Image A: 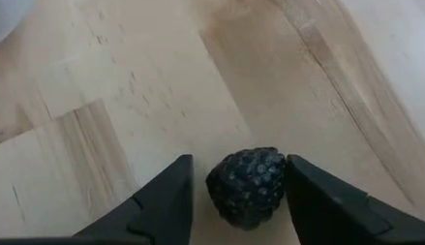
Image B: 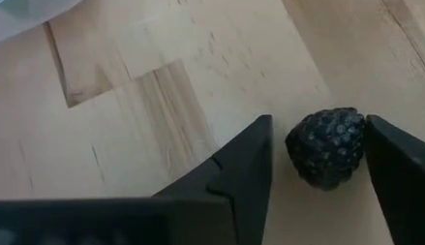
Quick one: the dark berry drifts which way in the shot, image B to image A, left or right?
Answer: Left.
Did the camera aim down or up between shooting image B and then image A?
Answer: Up.
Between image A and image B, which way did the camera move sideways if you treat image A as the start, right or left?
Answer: Left.
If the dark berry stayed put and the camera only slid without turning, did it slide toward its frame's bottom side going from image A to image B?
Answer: Yes.
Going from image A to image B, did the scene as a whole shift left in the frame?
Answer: No.
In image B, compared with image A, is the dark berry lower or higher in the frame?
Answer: Higher.
